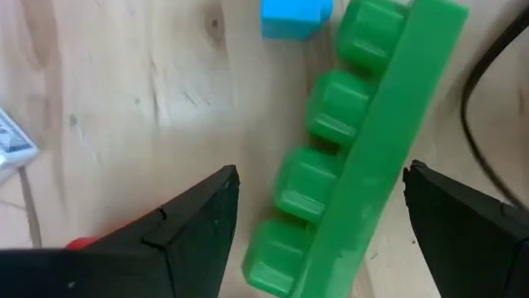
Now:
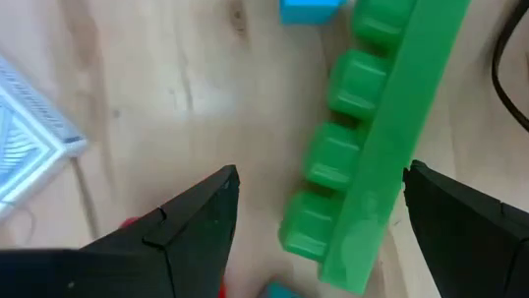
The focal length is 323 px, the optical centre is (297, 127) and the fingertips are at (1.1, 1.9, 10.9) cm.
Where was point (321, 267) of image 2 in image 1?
out of view
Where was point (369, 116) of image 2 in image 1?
[348, 142]
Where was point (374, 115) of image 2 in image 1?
[353, 141]
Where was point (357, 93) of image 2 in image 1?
[337, 117]
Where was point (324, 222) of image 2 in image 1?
[293, 255]
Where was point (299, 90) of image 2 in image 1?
[276, 109]
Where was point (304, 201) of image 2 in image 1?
[271, 230]
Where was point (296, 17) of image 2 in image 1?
[277, 31]
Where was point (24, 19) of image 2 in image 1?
out of view
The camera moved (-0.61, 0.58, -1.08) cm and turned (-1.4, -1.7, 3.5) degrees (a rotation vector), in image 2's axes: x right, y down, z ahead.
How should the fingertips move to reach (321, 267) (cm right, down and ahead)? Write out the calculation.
In image 1: out of view, so can't triangulate
Depth ≈ 12.8 cm
Right of the camera = (x - centre x) × depth / focal length = (321 - 297) × 12.8 / 323 = 1.0 cm
Down from the camera = (y - centre y) × depth / focal length = (267 - 127) × 12.8 / 323 = 5.5 cm
From the fingertips = (right, down, depth) - fingertips = (1.0, 5.5, 12.8) - (1.1, 1.9, 10.9) = (-0.1, 3.6, 1.9) cm
Is that point where the fingertips would close? no
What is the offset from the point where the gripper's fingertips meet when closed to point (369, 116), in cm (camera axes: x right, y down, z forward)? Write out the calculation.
In image 1: (348, 142)
Lens distortion: small
Without the rotation = (348, 142) rotated by (1.4, 1.7, -3.5) degrees = (358, 131)
Disparity in y = 131 - 116 = 15 px
Pixels from centre = 131 - 127 = 4 px
Depth = (focal length × move down - pixels from centre × move ahead) / disparity = (323 × 0.58 - 4 × (-1.08)) / 15 = (187.34 - (-4.32)) / 15 = 191.66 / 15 = 12.8 cm
Right of the camera = (x - centre x) × depth / focal length = (369 - 297) × 12.8 / 323 = 2.9 cm
Down from the camera = (y - centre y) × depth / focal length = (116 - 127) × 12.8 / 323 = -0.4 cm
From the fingertips = (right, down, depth) - fingertips = (2.9, -0.4, 12.8) - (1.1, 1.9, 10.9) = (1.8, -2.3, 1.9) cm
Is that point where the fingertips would close? no
